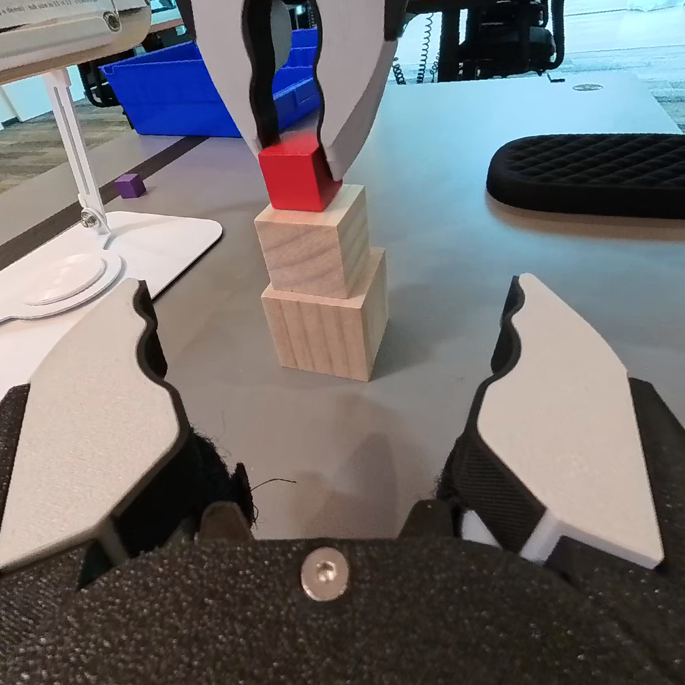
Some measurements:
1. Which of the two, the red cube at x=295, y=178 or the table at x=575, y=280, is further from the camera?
The table.
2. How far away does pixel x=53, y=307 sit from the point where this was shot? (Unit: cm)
Approximately 27.7 cm.
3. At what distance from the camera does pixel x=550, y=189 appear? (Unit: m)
Approximately 0.302 m.
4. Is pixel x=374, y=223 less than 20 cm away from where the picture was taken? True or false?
False.
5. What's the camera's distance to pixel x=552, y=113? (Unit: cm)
Approximately 46.1 cm.
